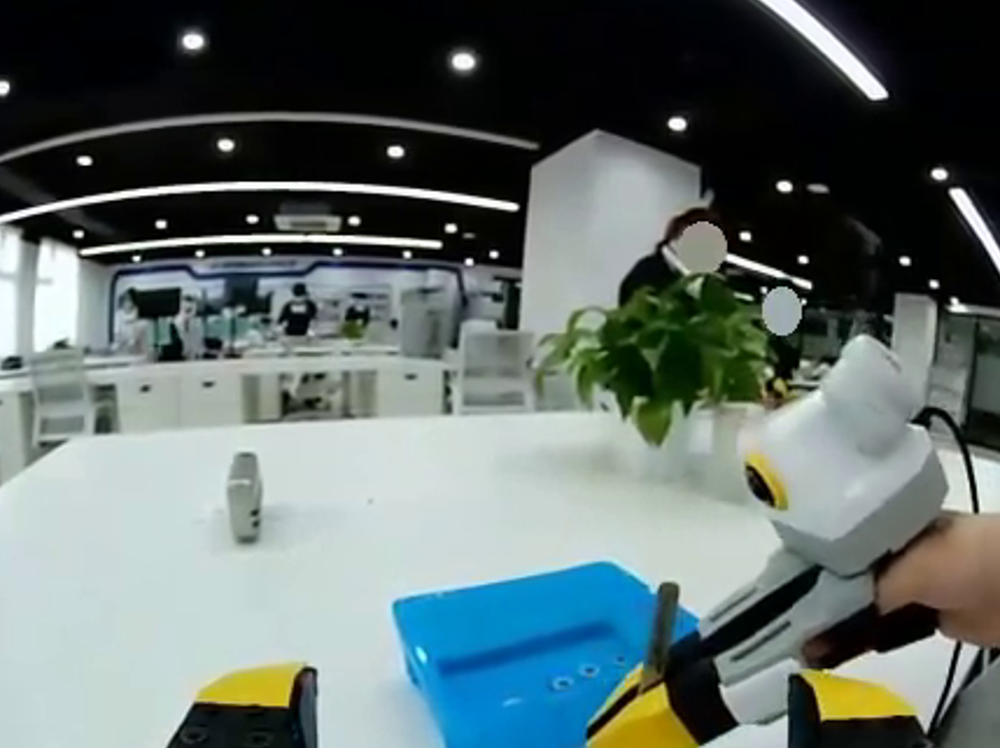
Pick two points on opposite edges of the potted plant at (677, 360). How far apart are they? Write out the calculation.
Physical size ≈ 33.3 cm
Opposite edges: (576, 392), (765, 333)
Size in the image = √((765 - 576)² + (392 - 333)²) = 198 px
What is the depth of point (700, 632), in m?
0.208
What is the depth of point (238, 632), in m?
0.290
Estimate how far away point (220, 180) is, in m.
3.514
